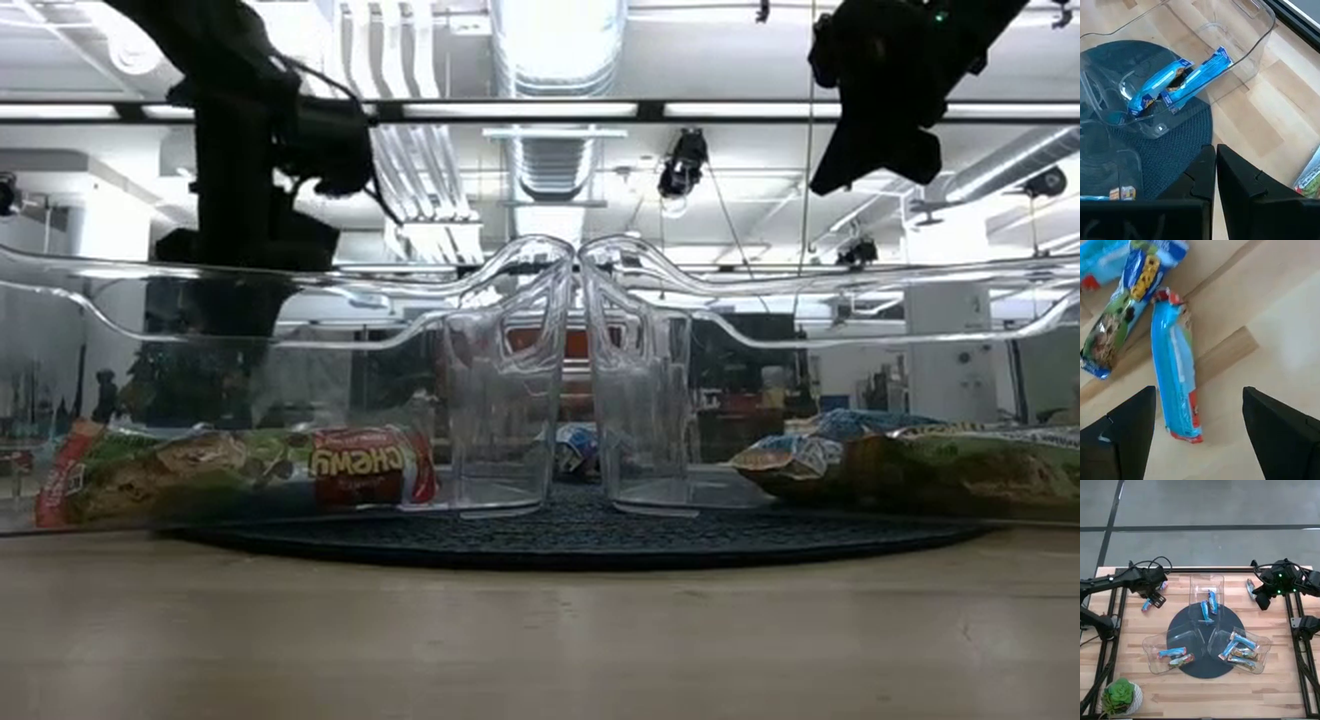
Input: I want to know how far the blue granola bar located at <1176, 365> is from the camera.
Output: 173 millimetres
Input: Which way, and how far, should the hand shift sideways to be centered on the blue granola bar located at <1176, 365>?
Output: Left 12 millimetres
